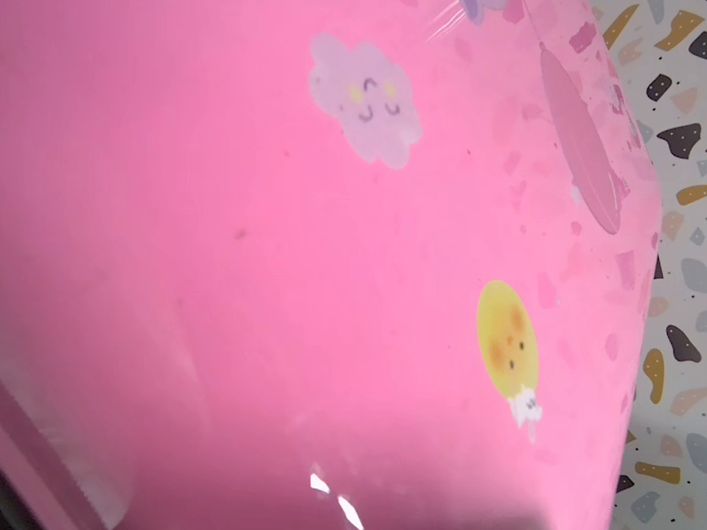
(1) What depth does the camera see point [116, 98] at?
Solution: Approximately 7.3 centimeters
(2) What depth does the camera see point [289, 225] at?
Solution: Approximately 8.3 centimeters
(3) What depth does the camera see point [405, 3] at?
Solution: Approximately 12.9 centimeters
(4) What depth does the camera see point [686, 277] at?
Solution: Approximately 56.3 centimeters
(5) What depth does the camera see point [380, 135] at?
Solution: Approximately 10.5 centimeters
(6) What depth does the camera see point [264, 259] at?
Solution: Approximately 7.9 centimeters
